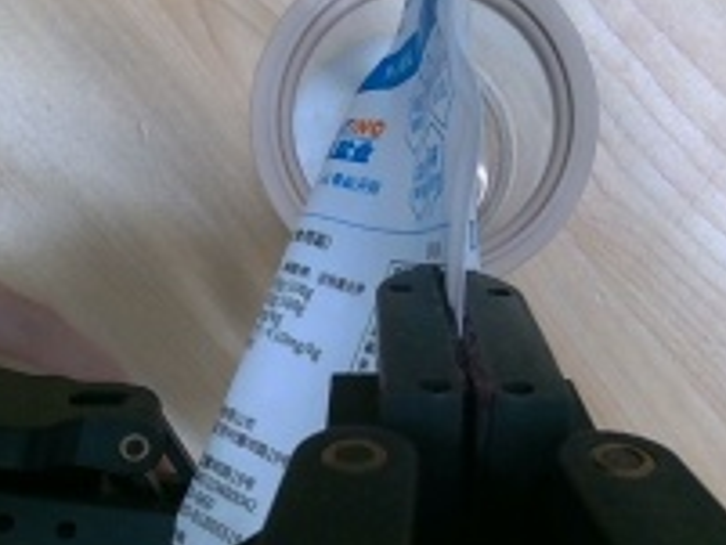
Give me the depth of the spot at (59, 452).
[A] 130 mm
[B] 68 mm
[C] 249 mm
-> [A] 130 mm
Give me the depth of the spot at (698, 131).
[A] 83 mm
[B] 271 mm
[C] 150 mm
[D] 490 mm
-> [B] 271 mm
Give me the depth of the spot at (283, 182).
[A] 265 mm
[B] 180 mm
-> [B] 180 mm
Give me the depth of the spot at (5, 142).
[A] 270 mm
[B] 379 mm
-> [A] 270 mm
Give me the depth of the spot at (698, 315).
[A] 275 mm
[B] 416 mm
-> [A] 275 mm
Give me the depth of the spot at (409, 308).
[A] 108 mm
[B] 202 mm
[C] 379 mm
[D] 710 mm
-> [A] 108 mm
